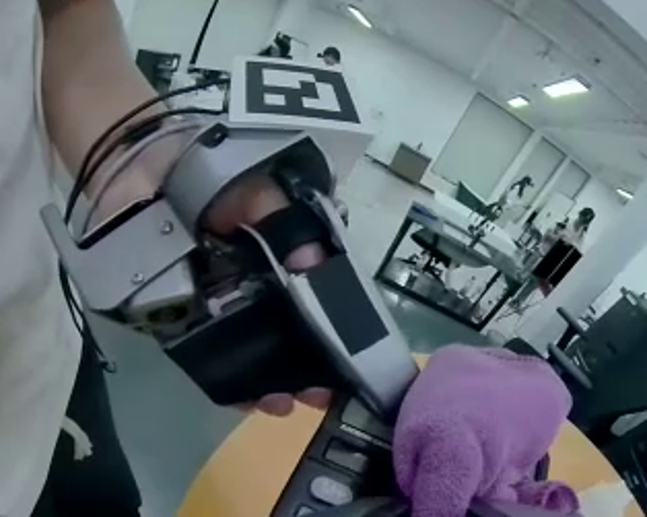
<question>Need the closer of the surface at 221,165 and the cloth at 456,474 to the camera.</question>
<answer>cloth at 456,474</answer>
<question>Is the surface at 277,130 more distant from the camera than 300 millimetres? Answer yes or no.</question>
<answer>No</answer>
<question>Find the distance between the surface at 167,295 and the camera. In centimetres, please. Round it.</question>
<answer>13</answer>
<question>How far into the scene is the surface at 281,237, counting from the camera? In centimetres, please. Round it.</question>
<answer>14</answer>
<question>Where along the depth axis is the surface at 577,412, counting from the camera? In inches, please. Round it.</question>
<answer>33</answer>
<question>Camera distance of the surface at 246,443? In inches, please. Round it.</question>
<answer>15</answer>
